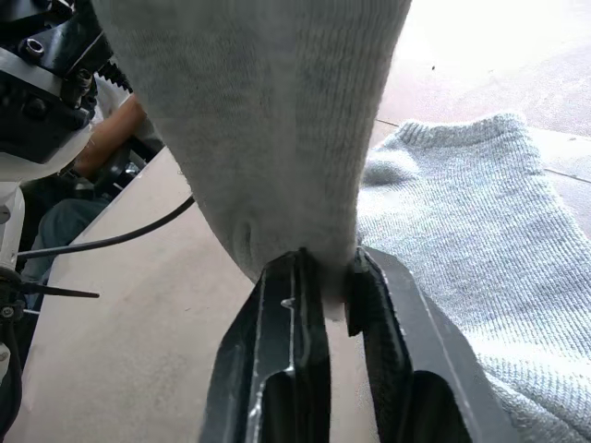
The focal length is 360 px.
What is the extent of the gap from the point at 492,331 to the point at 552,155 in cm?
7.7

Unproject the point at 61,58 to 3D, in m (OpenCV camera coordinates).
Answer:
(-0.081, -0.055, 0.122)

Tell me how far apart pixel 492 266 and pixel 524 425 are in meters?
0.06

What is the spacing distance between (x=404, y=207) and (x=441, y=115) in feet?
0.21

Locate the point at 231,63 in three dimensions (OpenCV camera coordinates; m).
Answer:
(-0.014, -0.034, 0.078)

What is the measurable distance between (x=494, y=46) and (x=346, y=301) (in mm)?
198

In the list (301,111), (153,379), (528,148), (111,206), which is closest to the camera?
(301,111)

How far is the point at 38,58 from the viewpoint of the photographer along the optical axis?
0.390 feet

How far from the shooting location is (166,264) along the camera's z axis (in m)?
0.33

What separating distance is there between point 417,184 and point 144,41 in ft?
0.45

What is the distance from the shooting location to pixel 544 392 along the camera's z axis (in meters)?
0.09

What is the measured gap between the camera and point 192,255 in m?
0.30

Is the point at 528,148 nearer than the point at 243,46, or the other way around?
the point at 243,46

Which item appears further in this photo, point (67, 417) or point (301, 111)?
point (67, 417)

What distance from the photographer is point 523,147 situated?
15.1cm

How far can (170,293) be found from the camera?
0.29m

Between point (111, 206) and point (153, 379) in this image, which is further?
point (111, 206)

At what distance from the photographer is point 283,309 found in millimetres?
67

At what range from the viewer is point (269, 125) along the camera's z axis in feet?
0.26

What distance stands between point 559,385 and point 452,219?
0.247ft

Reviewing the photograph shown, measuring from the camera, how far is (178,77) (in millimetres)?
83

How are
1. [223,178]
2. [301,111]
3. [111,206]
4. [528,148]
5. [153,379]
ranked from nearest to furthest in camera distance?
[301,111]
[223,178]
[528,148]
[153,379]
[111,206]

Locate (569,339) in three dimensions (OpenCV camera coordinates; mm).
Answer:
(75, 33, 99)
